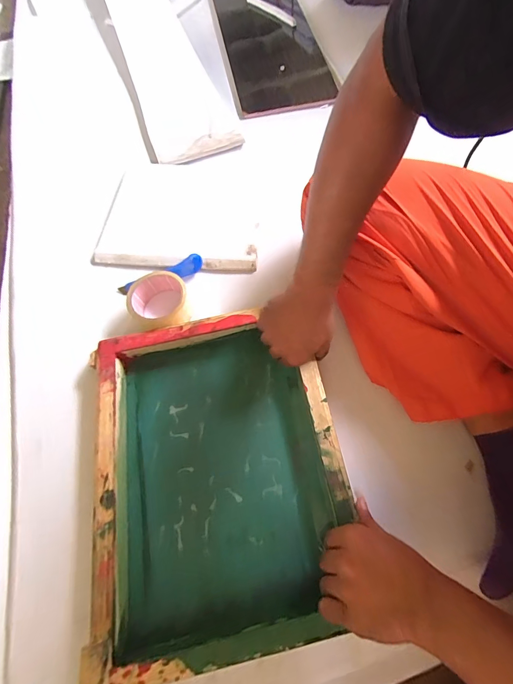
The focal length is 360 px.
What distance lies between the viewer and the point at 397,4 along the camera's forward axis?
0.823ft

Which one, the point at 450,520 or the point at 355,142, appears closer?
the point at 355,142

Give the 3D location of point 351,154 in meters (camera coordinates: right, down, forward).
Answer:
(0.095, -0.187, 0.331)

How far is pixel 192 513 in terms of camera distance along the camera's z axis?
1.610ft

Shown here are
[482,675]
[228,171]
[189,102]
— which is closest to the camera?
[482,675]

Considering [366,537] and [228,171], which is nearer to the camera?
[366,537]

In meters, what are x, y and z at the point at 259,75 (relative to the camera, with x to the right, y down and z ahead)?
(0.018, -1.097, 1.379)

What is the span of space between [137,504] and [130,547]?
4.6cm

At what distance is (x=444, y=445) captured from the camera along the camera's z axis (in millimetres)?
489

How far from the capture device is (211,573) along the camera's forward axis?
1.525ft

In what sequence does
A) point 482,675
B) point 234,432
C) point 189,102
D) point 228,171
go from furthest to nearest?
point 189,102 > point 228,171 > point 234,432 > point 482,675

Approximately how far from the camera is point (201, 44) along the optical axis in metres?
0.98

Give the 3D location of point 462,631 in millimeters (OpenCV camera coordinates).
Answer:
(167, 228, 292)

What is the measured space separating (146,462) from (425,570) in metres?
0.36

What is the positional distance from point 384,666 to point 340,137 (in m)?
0.58

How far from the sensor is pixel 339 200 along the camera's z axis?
36.1cm

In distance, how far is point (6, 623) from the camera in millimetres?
477

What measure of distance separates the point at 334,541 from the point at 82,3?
134.6 cm

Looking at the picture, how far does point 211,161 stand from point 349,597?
72.6 centimetres

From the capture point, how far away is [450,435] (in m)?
0.49

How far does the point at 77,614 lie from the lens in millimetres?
488

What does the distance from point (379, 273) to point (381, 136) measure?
172 millimetres

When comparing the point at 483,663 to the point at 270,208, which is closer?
the point at 483,663
